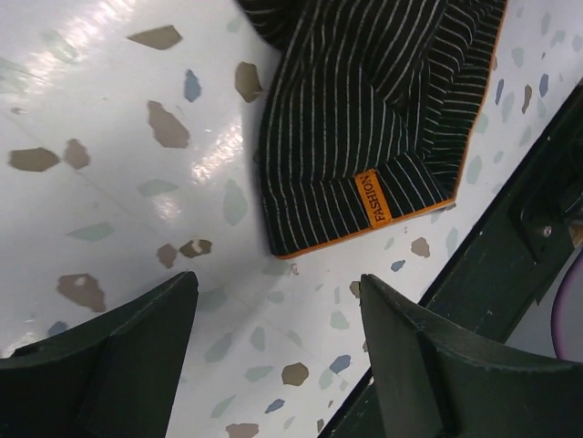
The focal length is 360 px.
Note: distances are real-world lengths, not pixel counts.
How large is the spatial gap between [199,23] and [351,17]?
59mm

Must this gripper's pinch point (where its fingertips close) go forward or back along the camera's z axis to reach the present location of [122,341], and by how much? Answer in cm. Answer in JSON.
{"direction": "back", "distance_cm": 6.6}

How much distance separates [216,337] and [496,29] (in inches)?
8.86

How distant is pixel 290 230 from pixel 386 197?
1.84 inches

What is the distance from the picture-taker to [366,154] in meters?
0.15

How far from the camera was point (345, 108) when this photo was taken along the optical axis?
0.15 metres

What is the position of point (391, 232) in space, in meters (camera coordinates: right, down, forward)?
(0.056, 0.006, 0.213)

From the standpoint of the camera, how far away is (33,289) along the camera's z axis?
12.8 cm

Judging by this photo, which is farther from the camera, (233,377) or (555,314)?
(555,314)

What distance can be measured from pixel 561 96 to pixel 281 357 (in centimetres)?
28.7

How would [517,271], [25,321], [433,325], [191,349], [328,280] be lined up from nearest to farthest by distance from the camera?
1. [433,325]
2. [25,321]
3. [191,349]
4. [328,280]
5. [517,271]

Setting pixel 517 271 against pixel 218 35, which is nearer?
pixel 218 35

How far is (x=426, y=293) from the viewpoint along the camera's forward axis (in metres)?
0.24

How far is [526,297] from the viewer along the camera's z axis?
30.3 centimetres

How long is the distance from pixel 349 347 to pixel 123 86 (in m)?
0.18

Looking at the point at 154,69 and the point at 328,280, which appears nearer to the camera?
the point at 154,69

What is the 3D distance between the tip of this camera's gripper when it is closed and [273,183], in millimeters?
42

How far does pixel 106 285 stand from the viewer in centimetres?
14.1

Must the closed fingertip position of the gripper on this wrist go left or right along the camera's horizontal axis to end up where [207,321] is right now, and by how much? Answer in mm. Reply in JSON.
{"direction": "left", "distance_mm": 34}

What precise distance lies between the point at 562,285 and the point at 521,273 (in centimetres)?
7.0

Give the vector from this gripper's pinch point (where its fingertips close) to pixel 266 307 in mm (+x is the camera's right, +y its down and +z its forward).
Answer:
(-8, 19, 33)

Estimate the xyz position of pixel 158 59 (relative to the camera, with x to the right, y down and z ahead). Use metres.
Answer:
(-0.052, -0.061, 0.132)

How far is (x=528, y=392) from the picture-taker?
4.7cm

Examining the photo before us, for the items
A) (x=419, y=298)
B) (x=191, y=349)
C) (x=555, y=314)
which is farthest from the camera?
(x=555, y=314)

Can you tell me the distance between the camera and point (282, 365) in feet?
0.64

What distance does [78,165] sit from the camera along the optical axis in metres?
0.13

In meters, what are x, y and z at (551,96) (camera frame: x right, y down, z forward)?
(0.193, -0.095, 0.267)
